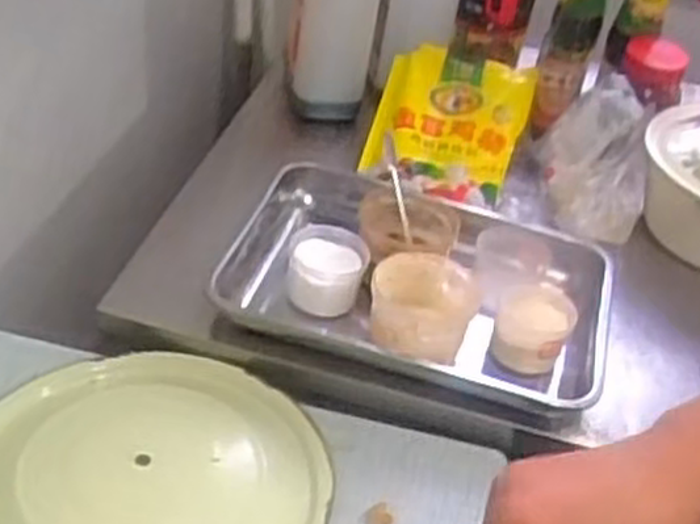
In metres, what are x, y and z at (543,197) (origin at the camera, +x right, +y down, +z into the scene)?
(0.225, -0.075, 1.170)

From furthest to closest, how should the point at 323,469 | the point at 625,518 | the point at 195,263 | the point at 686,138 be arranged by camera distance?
the point at 686,138 → the point at 195,263 → the point at 323,469 → the point at 625,518

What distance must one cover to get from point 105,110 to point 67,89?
3.62 inches

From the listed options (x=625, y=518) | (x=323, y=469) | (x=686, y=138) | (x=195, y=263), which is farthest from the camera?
(x=686, y=138)

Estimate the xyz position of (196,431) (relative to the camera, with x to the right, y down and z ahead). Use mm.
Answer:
(-133, 147, 875)

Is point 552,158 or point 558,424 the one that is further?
point 552,158

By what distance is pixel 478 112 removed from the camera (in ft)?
3.834

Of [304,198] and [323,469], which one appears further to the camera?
[304,198]

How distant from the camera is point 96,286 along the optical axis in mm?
1297

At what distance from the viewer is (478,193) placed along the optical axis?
3.678 feet

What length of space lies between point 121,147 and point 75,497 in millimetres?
701

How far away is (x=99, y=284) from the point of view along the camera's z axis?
129.8 centimetres

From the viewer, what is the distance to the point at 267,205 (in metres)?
1.079

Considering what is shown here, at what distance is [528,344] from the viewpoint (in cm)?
95.0

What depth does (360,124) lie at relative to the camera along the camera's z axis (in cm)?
125.8

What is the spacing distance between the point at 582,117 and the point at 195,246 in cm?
49.5

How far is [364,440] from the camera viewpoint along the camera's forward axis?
908 millimetres

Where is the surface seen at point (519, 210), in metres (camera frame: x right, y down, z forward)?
(0.191, -0.058, 1.133)

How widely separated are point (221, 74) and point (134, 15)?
0.234 m

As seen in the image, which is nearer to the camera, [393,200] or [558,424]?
[558,424]

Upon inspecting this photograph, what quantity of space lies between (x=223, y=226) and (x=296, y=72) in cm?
24.3

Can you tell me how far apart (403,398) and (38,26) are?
2.108 ft

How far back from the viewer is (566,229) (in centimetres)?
108.0
